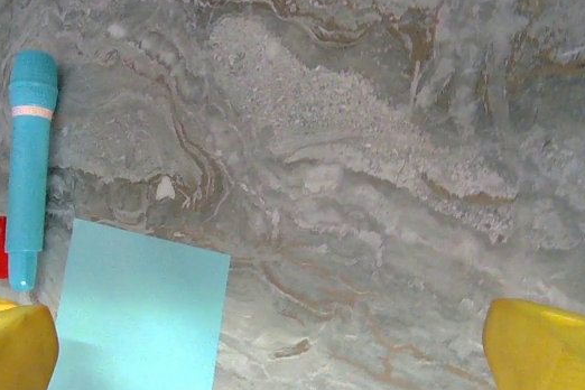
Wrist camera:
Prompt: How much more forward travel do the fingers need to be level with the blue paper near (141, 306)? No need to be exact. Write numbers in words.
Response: One hundred seventy millimetres.

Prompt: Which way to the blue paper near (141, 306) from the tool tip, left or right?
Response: Left.

